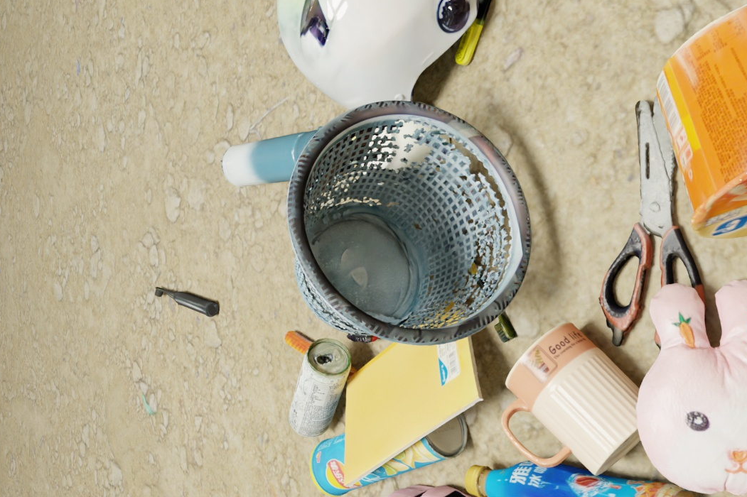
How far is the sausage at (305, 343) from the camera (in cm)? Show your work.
Edge pixels: (286, 333), (353, 375)
Real size across the view ≈ 10.7 cm
Size in the image = √((353 - 286)² + (375 - 333)²) = 79 px
Focal length ≈ 650 px
Distance from the camera = focal length × real size / size in the image = 650 × 10.7 / 79 = 88.0 cm
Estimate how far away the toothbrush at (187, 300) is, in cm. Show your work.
Edge pixels: (154, 289), (219, 311)
Real size across the view ≈ 12.1 cm
Size in the image = √((219 - 154)² + (311 - 289)²) = 69 px
Distance from the camera = focal length × real size / size in the image = 650 × 12.1 / 69 = 114.0 cm
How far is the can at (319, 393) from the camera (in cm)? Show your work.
Edge pixels: (333, 339), (307, 436)
Real size across the view ≈ 12.8 cm
Size in the image = √((333 - 307)² + (436 - 339)²) = 100 px
Distance from the camera = focal length × real size / size in the image = 650 × 12.8 / 100 = 83.2 cm
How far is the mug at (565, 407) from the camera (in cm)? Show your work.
Edge pixels: (520, 357), (621, 458)
Real size across the view ≈ 12.5 cm
Size in the image = √((621 - 520)² + (458 - 357)²) = 143 px
Distance from the camera = focal length × real size / size in the image = 650 × 12.5 / 143 = 56.8 cm
